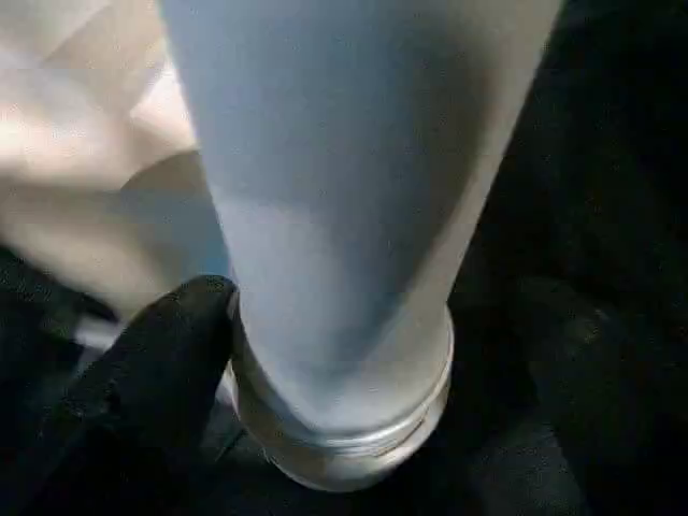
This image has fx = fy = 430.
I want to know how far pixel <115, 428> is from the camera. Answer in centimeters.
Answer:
Somewhere near 6 centimeters.
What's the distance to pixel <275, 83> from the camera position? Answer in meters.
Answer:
It's about 0.04 meters away.
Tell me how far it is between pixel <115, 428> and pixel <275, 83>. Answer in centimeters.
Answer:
Roughly 5 centimeters.
